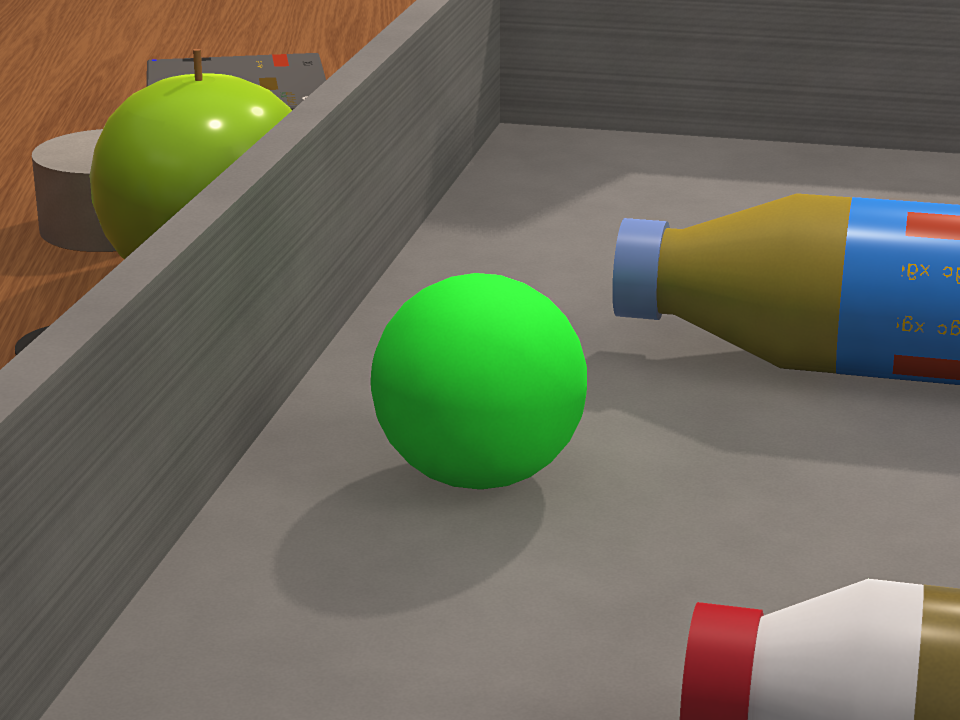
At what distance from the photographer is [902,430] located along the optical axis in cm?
54.6

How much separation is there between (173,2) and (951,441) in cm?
60.6

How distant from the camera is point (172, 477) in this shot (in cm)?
48.2

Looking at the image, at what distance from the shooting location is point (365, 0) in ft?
3.373

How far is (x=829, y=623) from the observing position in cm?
37.1

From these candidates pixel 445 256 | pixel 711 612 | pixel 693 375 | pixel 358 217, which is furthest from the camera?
pixel 445 256

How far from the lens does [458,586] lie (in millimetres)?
468

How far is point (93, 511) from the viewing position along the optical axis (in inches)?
17.15

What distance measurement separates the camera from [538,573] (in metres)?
0.474

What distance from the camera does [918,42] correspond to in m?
0.762

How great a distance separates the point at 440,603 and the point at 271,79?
391mm

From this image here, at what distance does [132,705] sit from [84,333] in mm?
82

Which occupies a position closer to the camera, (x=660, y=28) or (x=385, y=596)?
(x=385, y=596)

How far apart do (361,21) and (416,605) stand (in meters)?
0.577

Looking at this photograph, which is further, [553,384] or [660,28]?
[660,28]

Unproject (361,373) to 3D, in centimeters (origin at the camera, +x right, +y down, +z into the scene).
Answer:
(-3.6, 0.4, 58.2)

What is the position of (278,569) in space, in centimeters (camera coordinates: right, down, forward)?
(-5.0, 5.1, 47.6)
